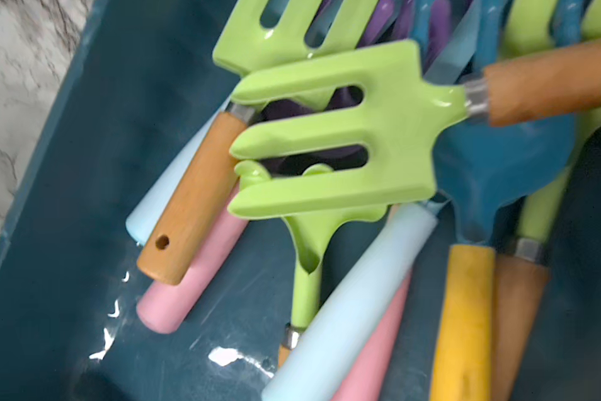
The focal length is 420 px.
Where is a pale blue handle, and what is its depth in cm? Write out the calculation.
Pixel: (307, 381)
Opposite edges: (327, 299), (374, 329)
Apparent size = sqrt((374 - 327)^2 + (329 - 299)^2) = 56 px
Actual size: about 2.2 cm
Distance from the camera = focal length * actual size / apparent size = 420 * 2.2 / 56 = 16.5 cm
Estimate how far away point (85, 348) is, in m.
0.26
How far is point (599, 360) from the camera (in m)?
0.15
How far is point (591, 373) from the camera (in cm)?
14.7
